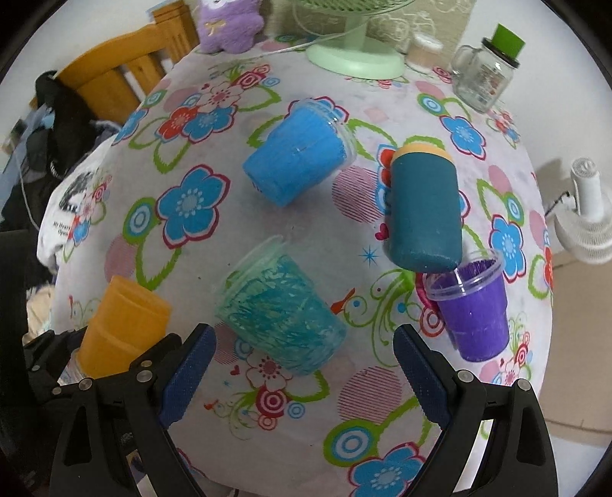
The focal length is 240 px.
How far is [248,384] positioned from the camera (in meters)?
0.18

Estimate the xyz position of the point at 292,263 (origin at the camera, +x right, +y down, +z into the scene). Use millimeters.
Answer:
(-7, 1, 153)

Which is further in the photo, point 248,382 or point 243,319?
point 248,382

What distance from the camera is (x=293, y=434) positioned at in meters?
0.17

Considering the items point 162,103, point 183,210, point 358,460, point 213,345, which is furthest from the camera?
point 162,103

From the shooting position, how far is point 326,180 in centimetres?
22.1

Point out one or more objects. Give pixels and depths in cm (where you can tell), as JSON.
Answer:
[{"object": "purple plush toy", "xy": [229, 23]}, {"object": "floral cloth", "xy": [191, 202], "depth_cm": 21.7}, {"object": "green lid", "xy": [507, 42]}, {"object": "dark teal cup", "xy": [422, 210], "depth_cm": 16.1}, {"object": "purple cup", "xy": [474, 310], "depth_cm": 13.5}, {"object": "green-teal cup", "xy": [283, 306], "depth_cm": 13.3}]

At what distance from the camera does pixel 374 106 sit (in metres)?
0.25

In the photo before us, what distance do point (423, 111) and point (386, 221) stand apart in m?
0.20

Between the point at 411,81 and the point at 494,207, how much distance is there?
0.804ft

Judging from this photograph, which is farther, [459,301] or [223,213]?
[223,213]

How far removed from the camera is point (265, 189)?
0.19 meters

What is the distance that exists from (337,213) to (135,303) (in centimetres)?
18.1

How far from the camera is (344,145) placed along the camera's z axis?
17.2cm

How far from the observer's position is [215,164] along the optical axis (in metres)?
0.23

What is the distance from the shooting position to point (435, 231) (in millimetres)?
156

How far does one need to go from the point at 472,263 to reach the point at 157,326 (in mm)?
263

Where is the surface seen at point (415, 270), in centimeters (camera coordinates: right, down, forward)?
(9.6, 0.8, 18.7)
